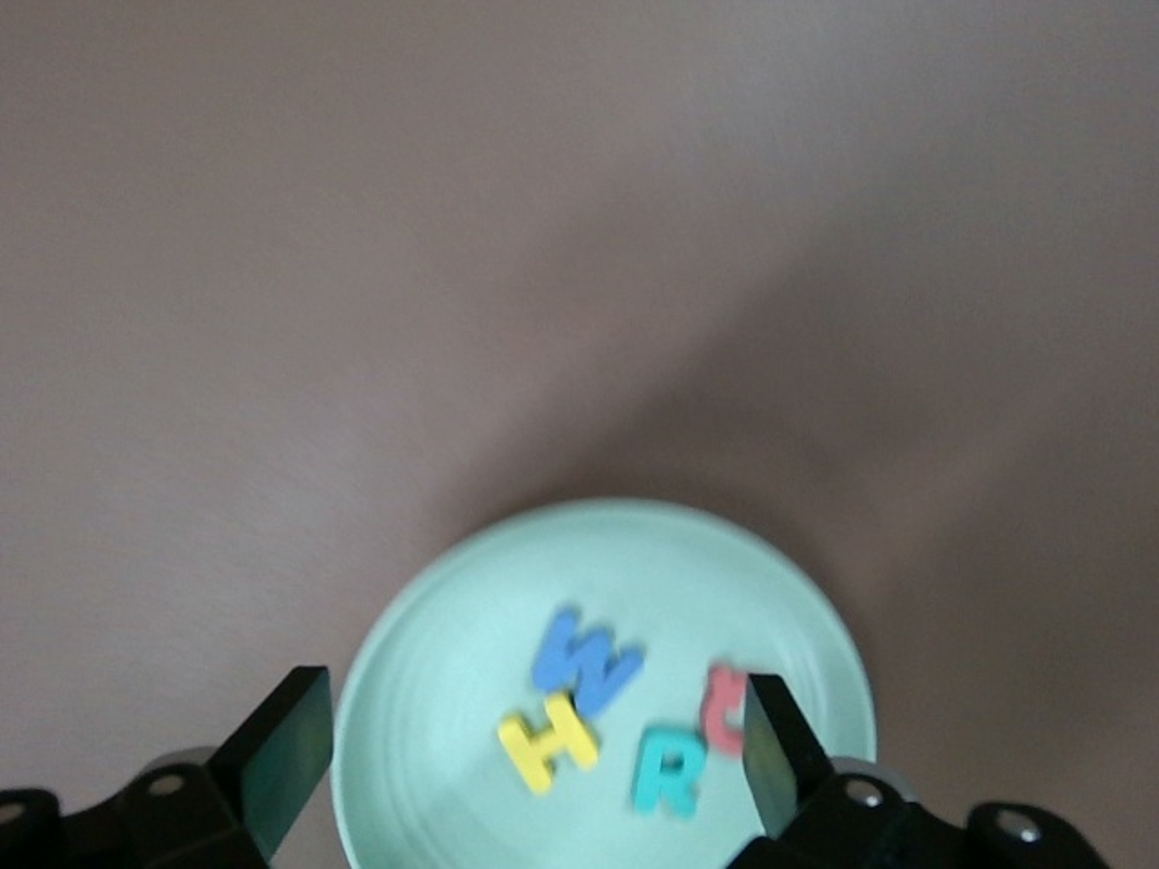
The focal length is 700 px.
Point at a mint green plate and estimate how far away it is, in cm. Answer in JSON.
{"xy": [433, 668], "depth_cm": 26.4}
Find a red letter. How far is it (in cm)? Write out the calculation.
Location: (725, 705)
Opposite edges: (720, 749), (726, 664)
Span in the image = sqrt((726 - 720)**2 + (749 - 664)**2) = 85 px
Real span ~ 3.4 cm
Distance from the camera = focal length * real span / span in the image = 700 * 3.4 / 85 = 28.0 cm
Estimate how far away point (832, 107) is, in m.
0.263
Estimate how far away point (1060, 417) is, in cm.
27.9
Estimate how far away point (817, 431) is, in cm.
27.3
